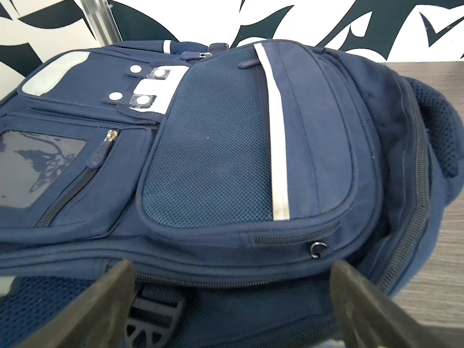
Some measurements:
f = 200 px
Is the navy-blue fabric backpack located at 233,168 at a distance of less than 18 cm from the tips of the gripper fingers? yes
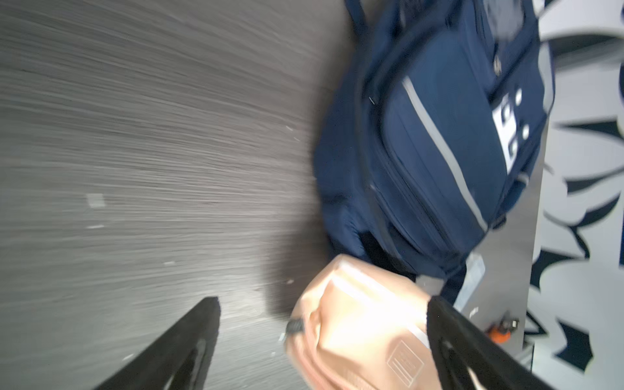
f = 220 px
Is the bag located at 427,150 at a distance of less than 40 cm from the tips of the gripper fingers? yes
